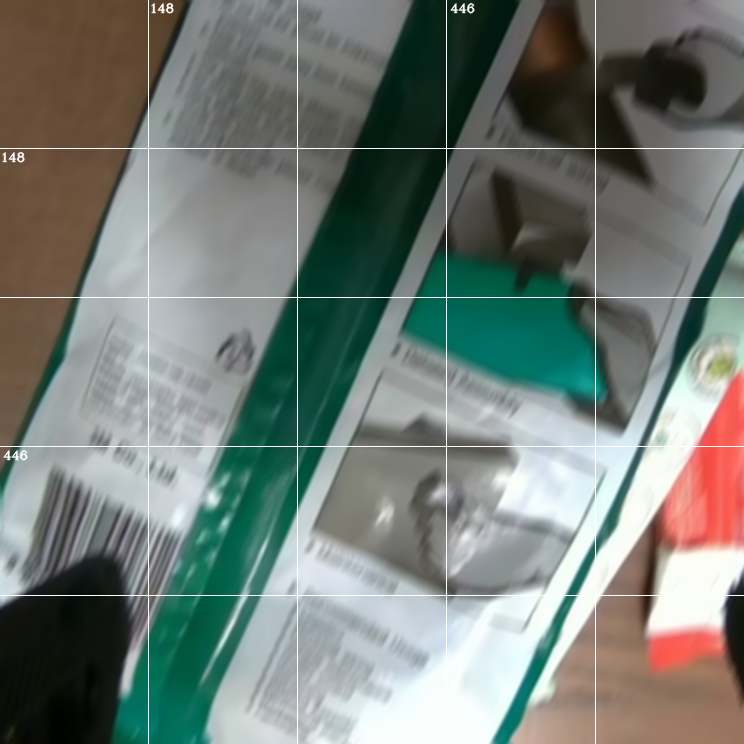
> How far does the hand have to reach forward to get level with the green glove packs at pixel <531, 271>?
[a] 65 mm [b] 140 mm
[a] 65 mm
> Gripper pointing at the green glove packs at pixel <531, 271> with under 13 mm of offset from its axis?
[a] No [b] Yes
[a] No
